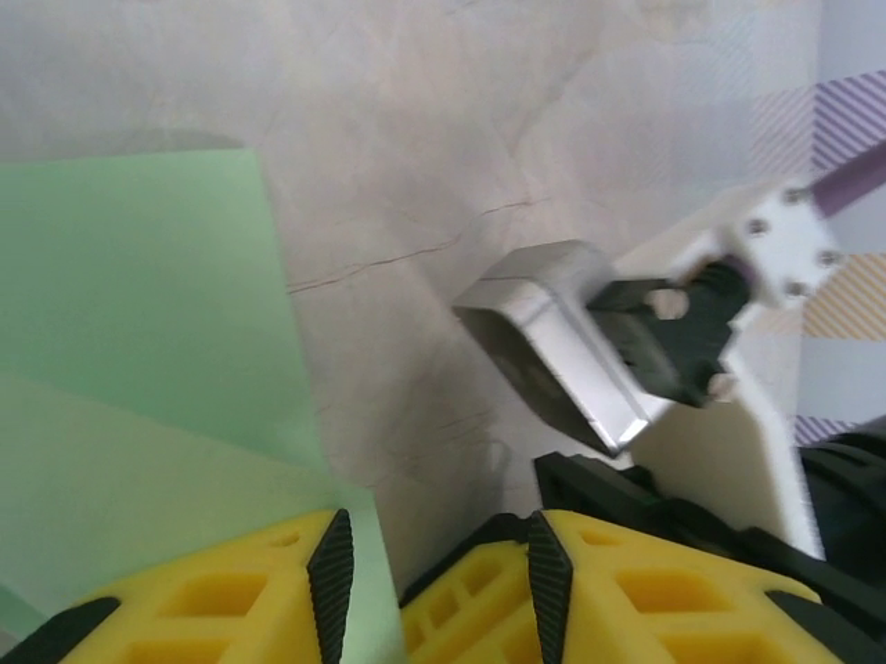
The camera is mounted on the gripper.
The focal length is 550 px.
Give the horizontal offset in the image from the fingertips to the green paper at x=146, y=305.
Left 2.0 inches.
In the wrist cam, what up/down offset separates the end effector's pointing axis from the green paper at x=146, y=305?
Up 1.4 inches.
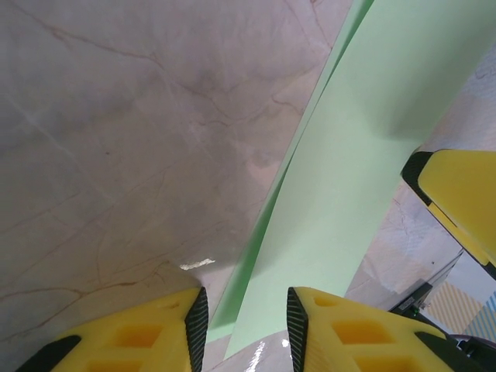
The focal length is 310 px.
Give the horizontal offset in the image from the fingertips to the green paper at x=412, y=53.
Right 2.3 inches.
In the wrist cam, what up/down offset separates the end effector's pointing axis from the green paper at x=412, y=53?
Up 2.7 inches.
